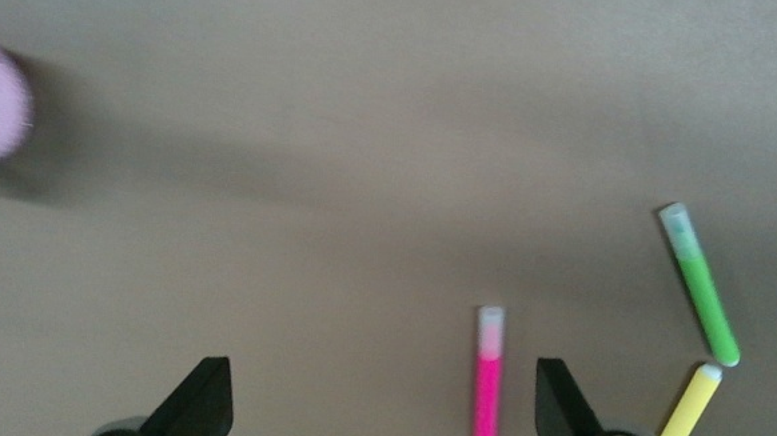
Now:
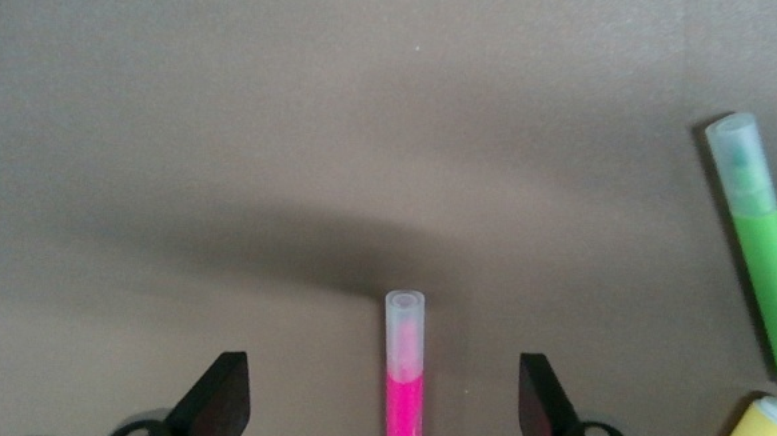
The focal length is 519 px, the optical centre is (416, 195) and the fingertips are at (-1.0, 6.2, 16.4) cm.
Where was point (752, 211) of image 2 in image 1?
[688, 257]
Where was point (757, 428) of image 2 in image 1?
[701, 384]
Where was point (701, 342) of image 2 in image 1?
[664, 332]
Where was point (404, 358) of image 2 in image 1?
[490, 346]
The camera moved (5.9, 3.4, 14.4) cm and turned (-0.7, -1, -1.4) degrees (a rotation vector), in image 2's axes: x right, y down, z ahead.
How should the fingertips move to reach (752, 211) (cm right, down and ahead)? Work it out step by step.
Same point in image 1: (688, 257)
Lens distortion: small
Corrected for the turn = (688, 257) rotated by (0.7, 1, 1.4) degrees = (698, 258)
Shift in x = 698 - 752 = -54 px
Pixels from centre = 698 - 416 = 282 px
Depth = (focal length · move right - pixels from centre · move ahead) / shift = (519 · 5.9 - 282 · 14.4) / (-54) = (3062.1 - 4060.8) / (-54) = -998.7 / (-54) = 18.5 cm
Right of the camera = (x - centre x) · depth / focal length = (752 - 416) · 18.5 / 519 = 12.0 cm
Down from the camera = (y - centre y) · depth / focal length = (211 - 195) · 18.5 / 519 = 0.6 cm
Offset = (right, down, depth) - fingertips = (12.0, 0.6, 18.5) - (-1.0, 6.2, 16.4) = (13.0, -5.6, 2.1) cm
Between the fingers? no
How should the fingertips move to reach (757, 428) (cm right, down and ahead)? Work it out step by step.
Same point in image 1: (701, 384)
Lens distortion: small
Corrected for the turn = (701, 384) rotated by (0.7, 1, 1.4) degrees = (707, 386)
Shift in x = 707 - 757 = -50 px
Pixels from centre = 707 - 416 = 291 px
Depth = (focal length · move right - pixels from centre · move ahead) / shift = (519 · 5.9 - 291 · 14.4) / (-50) = (3062.1 - 4190.4) / (-50) = -1128.3 / (-50) = 22.6 cm
Right of the camera ≈ 15.0 cm
Down from the camera ≈ 10.3 cm
Offset = (right, down, depth) - fingertips = (15.0, 10.3, 22.6) - (-1.0, 6.2, 16.4) = (16.0, 4.1, 6.2) cm
Between the fingers? no
